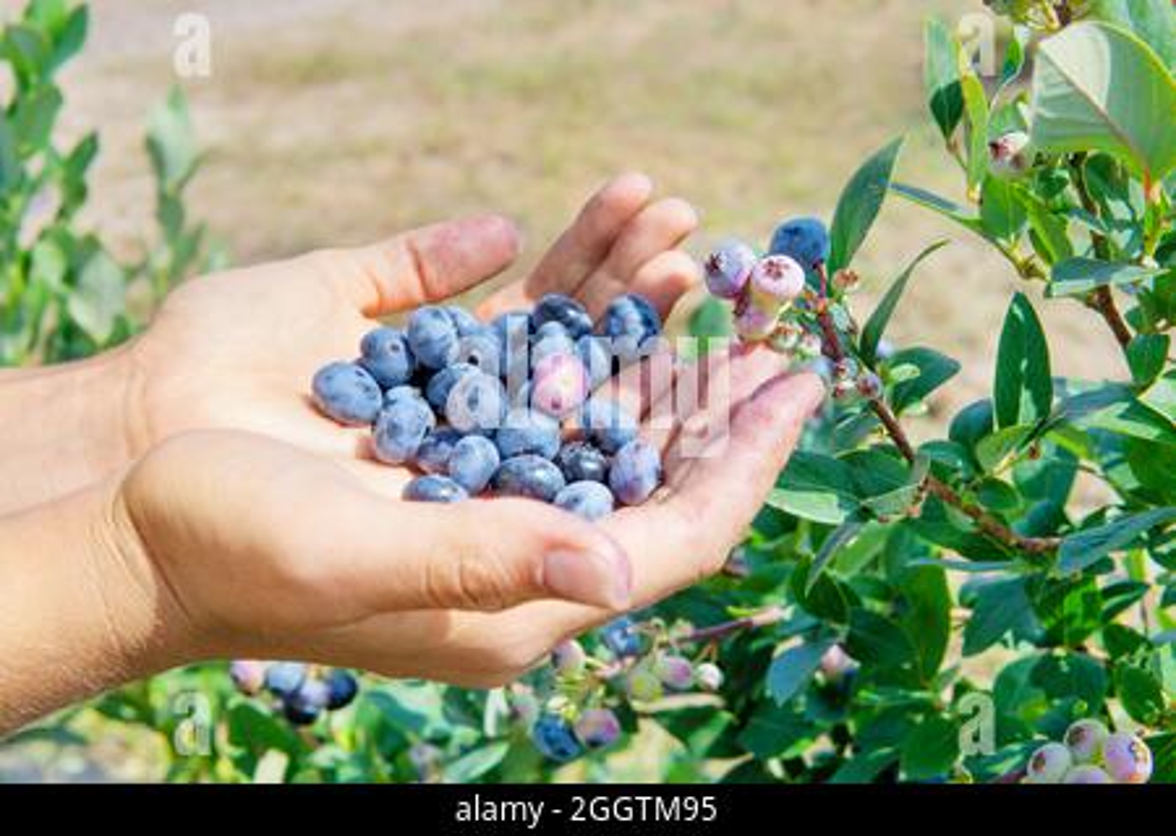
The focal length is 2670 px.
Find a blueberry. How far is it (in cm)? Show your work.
Pixel: (529, 479)
Opposite edges: (495, 474), (563, 482)
Span in the image = √((563 − 495)² + (482 − 474)²) = 68 px
Actual span ≈ 1.8 cm
Depth = focal length × actual span / span in the image = 2670 × 1.8 / 68 = 70.7 cm
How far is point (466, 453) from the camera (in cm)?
68.8
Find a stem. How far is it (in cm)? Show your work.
Pixel: (908, 455)
Opposite edges: (819, 267), (1025, 552)
Span in the image = √((1025 − 819)² + (552 − 267)²) = 352 px
Actual span ≈ 8.6 cm
Depth = focal length × actual span / span in the image = 2670 × 8.6 / 352 = 65.2 cm
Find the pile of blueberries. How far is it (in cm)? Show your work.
Pixel: (505, 403)
Opposite edges: (312, 387), (633, 416)
Span in the image = √((633 − 312)² + (416 − 387)²) = 322 px
Actual span ≈ 8.7 cm
Depth = focal length × actual span / span in the image = 2670 × 8.7 / 322 = 72.1 cm
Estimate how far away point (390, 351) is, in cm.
74.3
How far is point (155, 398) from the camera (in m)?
0.75
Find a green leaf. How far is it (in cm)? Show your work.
Pixel: (861, 205)
Opposite edges: (829, 273), (897, 139)
Span in the image = √((897 − 829)² + (273 − 139)²) = 150 px
Actual span ≈ 3.5 cm
Depth = focal length × actual span / span in the image = 2670 × 3.5 / 150 = 62.3 cm
